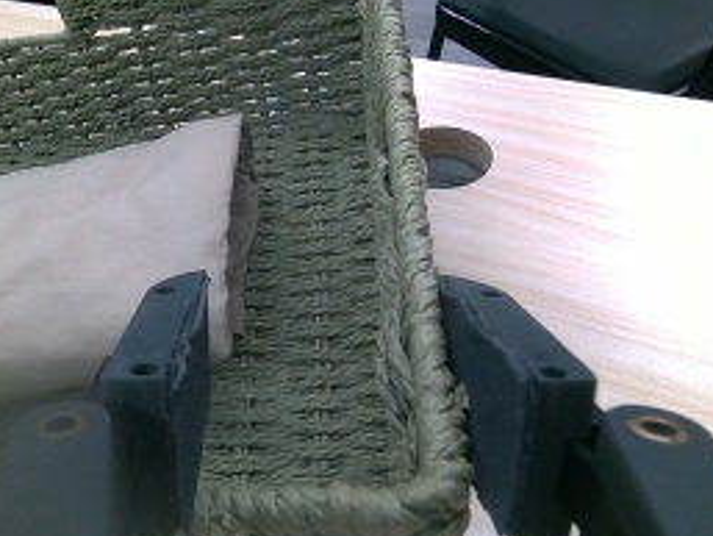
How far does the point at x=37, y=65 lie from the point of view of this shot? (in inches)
Around 11.6 inches.

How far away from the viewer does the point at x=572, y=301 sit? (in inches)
Around 9.9 inches.

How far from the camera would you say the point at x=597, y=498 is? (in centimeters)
Around 7.1 centimeters.

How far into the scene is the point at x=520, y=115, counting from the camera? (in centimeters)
Around 33.3 centimeters.

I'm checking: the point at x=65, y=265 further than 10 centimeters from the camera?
Yes.

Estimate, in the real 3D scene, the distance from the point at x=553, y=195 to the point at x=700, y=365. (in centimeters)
Around 9.6 centimeters.

